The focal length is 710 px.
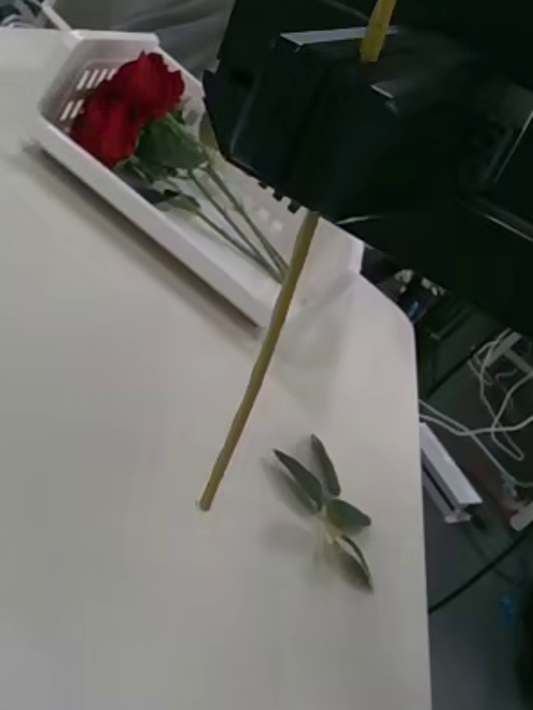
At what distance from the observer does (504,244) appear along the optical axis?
147 mm

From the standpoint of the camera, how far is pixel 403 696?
1.609 ft

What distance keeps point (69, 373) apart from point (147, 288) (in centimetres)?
17.4

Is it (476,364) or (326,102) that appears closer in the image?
(326,102)

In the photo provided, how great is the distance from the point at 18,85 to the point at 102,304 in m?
0.363

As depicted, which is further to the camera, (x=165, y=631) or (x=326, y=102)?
(x=165, y=631)

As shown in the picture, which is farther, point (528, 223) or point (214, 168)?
point (214, 168)

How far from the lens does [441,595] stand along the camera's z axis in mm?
2139

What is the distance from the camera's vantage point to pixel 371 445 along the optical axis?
2.383ft

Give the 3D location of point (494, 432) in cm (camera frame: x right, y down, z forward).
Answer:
(108.1, 36.4, 343.2)

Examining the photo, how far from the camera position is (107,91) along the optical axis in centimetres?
71.6

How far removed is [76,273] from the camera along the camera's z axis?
1.921ft

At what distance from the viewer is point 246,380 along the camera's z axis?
0.648 meters

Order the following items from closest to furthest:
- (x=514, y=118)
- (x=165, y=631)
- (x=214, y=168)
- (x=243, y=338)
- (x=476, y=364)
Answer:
(x=514, y=118)
(x=165, y=631)
(x=243, y=338)
(x=214, y=168)
(x=476, y=364)

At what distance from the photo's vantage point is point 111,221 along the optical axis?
0.695 m

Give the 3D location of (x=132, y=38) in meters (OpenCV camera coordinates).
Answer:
(-0.155, -0.367, 0.789)

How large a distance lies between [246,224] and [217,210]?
101 millimetres

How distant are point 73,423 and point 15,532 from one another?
0.320 feet

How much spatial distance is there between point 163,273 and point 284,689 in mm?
397

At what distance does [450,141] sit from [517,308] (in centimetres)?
4.2

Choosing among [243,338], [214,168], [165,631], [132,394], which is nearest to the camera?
[165,631]

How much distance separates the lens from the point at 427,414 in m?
3.048

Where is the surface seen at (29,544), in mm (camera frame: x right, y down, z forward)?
(-124, 99, 375)
